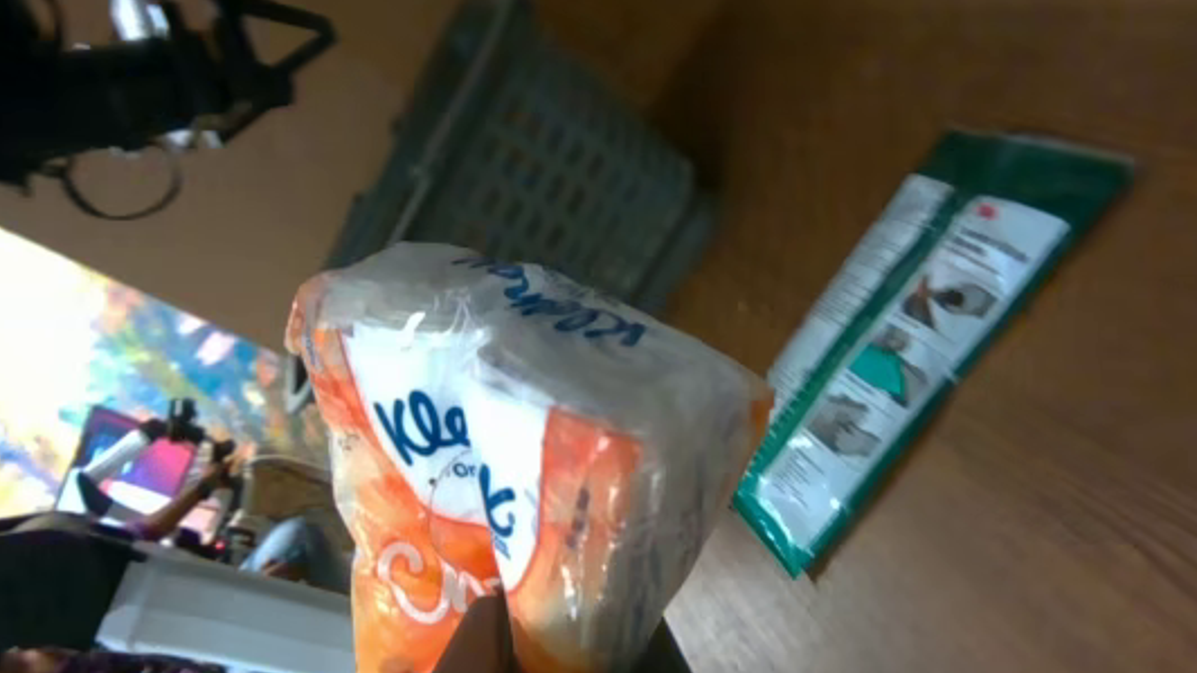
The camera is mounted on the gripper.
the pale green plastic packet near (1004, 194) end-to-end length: 31 cm
